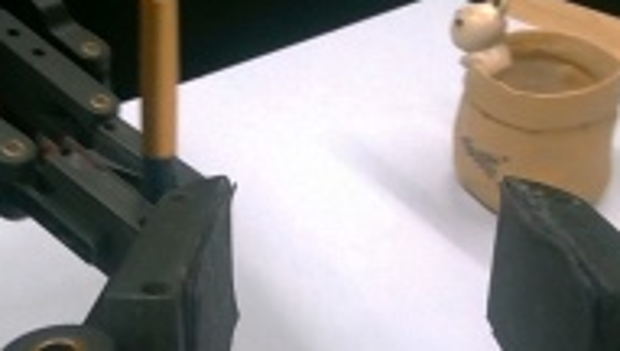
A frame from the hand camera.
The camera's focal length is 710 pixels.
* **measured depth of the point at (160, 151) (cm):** 16
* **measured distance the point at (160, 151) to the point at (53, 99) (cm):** 5
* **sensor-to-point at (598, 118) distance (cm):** 33
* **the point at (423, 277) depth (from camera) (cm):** 34
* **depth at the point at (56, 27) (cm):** 20
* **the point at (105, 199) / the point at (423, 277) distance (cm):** 22
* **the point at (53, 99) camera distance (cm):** 19
